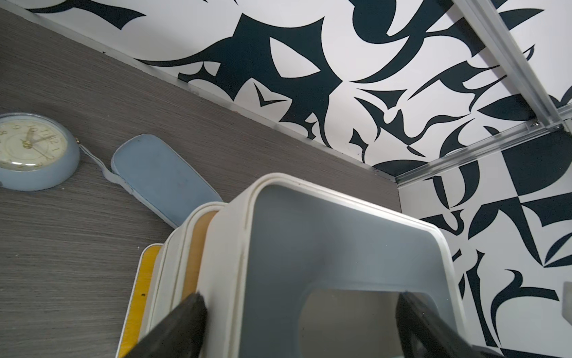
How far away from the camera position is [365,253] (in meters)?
0.131

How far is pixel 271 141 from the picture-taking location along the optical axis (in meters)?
0.560

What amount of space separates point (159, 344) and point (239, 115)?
0.502 meters

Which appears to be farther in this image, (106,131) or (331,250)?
(106,131)

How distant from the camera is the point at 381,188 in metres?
0.757

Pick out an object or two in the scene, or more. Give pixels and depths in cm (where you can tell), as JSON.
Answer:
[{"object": "clock", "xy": [23, 151]}, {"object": "pouch", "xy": [162, 180], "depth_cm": 35.8}]

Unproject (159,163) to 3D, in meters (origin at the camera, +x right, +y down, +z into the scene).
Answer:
(-0.194, -0.023, 0.361)

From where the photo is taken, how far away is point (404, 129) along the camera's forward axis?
24.68 inches

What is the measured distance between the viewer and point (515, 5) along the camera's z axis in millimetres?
343

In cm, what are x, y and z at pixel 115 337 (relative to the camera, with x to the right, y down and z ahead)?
(-21.9, 19.1, 30.6)

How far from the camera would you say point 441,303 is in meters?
0.151

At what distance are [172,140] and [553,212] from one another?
2.806ft

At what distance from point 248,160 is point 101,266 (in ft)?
0.956

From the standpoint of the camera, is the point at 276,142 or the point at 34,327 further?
the point at 276,142

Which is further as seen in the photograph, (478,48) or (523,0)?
(478,48)

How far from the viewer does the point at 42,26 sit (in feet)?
1.221

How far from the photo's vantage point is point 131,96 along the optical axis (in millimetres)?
412

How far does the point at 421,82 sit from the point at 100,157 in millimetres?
620
